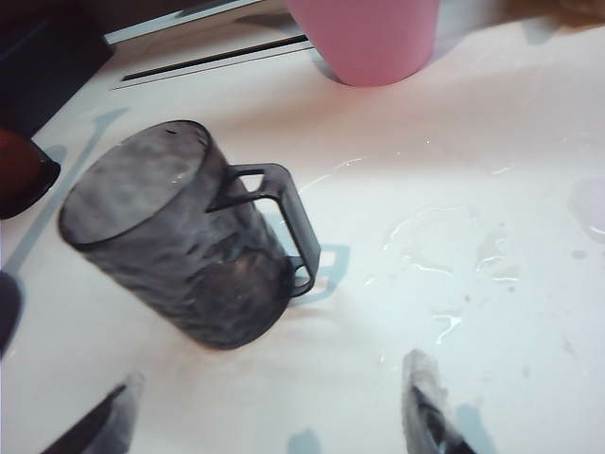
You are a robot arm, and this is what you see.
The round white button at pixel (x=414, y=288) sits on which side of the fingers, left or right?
I can't spot any round white button.
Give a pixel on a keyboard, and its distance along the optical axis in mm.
I can't find the keyboard in this picture.
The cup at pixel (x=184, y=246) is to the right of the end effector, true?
no
